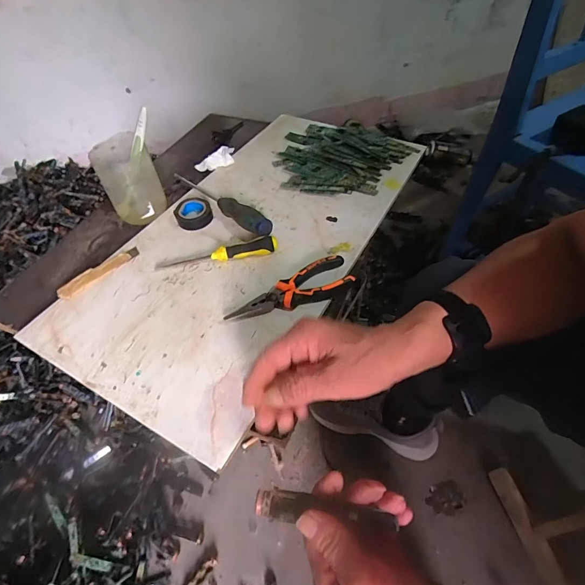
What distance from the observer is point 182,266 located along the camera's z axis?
480 mm

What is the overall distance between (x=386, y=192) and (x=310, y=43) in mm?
774

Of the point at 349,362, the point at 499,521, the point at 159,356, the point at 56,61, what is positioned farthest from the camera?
the point at 56,61

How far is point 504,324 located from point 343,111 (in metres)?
1.060

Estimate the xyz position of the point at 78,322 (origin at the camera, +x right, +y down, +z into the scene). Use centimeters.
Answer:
(-24.8, 3.5, 43.1)

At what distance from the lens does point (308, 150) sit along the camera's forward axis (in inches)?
23.80

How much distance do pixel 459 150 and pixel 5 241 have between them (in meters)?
1.388

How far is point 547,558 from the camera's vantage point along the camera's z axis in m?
0.591

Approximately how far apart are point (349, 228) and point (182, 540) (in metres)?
0.616

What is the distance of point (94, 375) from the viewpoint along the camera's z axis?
0.386 meters

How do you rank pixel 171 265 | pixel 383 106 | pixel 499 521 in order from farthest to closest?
pixel 383 106 > pixel 499 521 > pixel 171 265

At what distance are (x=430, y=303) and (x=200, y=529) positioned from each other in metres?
0.617

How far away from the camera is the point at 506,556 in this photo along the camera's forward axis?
23.89 inches

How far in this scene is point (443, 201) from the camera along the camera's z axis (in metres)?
1.080

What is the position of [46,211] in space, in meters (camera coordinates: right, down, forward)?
(-0.743, -0.245, 1.124)

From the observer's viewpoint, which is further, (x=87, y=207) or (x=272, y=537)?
(x=87, y=207)

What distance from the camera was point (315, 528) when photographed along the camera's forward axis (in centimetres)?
25.7

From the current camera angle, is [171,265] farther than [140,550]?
No

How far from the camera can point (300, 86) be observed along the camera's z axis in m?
1.209

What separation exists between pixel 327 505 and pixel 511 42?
128.6cm

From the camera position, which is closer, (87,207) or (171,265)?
(171,265)

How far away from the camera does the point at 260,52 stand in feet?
3.572

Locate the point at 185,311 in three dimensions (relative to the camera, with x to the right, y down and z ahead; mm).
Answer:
(-125, 22, 436)
